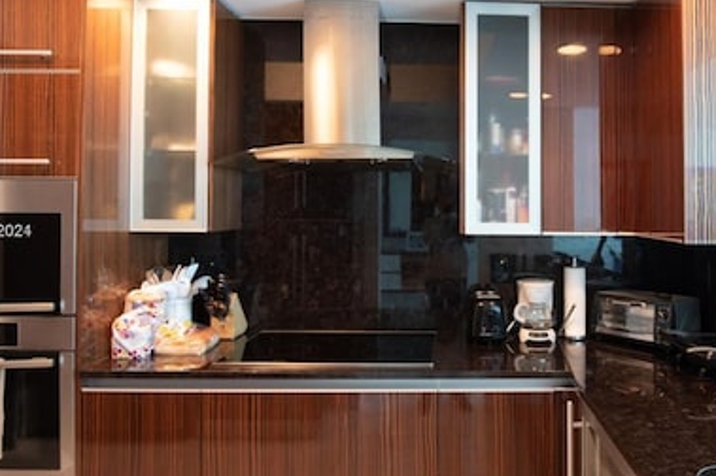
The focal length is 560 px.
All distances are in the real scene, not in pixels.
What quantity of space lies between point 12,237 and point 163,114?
0.65 meters

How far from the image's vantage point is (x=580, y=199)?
6.79 ft

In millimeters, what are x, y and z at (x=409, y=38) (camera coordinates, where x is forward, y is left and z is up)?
(2362, -223, 853)

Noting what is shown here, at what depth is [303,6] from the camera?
219 cm

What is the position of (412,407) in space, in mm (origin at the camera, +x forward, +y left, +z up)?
(1784, -180, -541)

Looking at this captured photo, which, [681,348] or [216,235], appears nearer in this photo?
[681,348]

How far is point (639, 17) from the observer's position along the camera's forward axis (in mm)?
1933

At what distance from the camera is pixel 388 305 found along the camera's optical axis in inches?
94.6

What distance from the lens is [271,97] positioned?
7.91ft

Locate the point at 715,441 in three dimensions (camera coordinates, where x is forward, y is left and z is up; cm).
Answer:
(126, -84, -48)

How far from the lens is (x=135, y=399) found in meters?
1.84

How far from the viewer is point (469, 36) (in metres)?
2.07

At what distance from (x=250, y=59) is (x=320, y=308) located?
3.63ft

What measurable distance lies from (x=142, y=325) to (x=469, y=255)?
1.30 m

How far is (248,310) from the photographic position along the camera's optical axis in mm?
2433

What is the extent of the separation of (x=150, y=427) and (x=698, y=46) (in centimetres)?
206

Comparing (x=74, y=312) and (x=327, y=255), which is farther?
(x=327, y=255)

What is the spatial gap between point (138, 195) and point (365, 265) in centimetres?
93

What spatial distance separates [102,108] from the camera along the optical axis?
1.95 meters

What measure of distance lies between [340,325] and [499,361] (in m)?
0.78
